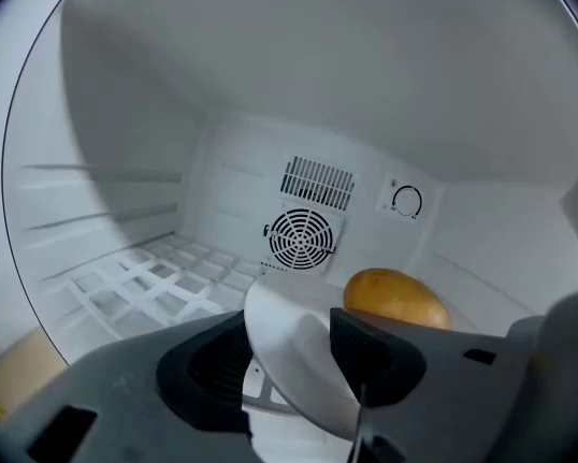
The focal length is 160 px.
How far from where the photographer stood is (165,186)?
0.156 m

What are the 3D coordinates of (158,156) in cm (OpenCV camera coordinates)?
(-13.5, -7.8, 13.2)

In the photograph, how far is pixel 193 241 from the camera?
19.9 cm

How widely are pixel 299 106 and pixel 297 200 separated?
0.336ft

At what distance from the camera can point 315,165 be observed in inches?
6.73

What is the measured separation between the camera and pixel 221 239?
0.198 meters

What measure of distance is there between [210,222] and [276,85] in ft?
0.558

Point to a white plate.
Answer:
(297, 365)

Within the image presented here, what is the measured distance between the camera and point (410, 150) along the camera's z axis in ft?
0.478

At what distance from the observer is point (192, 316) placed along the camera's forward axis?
0.295ft

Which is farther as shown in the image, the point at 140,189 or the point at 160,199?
the point at 160,199

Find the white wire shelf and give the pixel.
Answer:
(147, 278)

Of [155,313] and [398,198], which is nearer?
[155,313]

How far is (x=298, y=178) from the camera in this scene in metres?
0.176

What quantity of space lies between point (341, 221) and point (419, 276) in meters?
0.125

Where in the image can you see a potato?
(395, 294)

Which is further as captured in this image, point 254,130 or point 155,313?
point 254,130

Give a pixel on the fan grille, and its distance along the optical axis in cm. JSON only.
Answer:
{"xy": [301, 240], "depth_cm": 18.3}

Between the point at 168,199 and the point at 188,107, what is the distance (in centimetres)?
10.9

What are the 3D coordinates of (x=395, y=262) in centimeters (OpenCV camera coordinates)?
(13.7, 4.0, 18.4)

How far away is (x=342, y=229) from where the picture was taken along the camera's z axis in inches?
7.11
